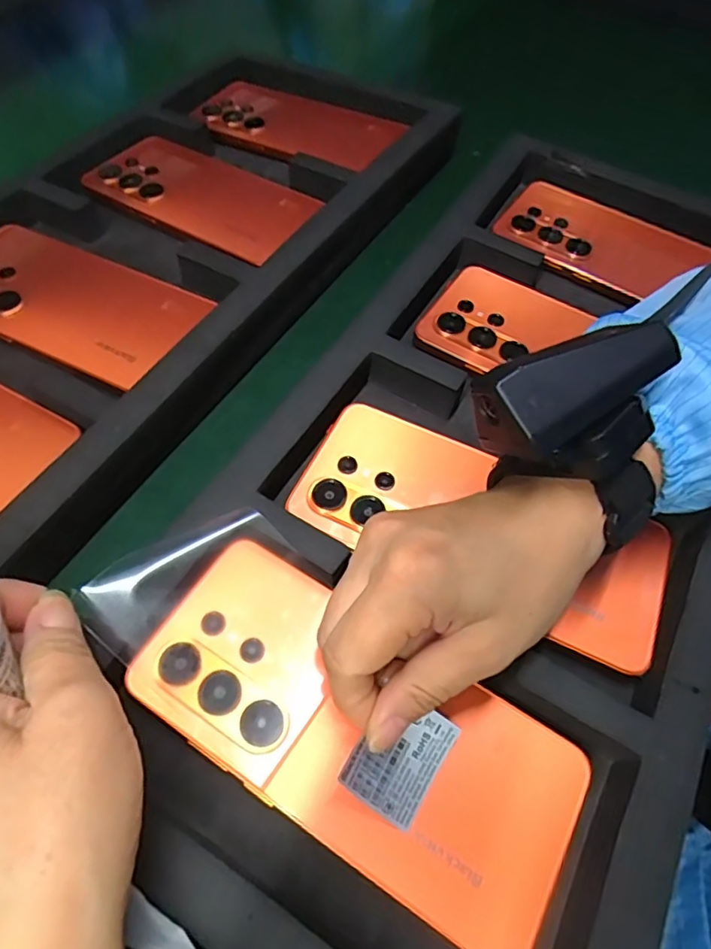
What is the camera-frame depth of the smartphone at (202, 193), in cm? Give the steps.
Opposite edges: (82, 178), (323, 205)
Physical size across the view ≈ 16.7 cm
Size in pixels = √((323 - 82)² + (205 - 178)²) = 243 px
Focal length ≈ 560 px
Distance from the camera = focal length × physical size / size in pixels = 560 × 16.7 / 243 = 38.5 cm
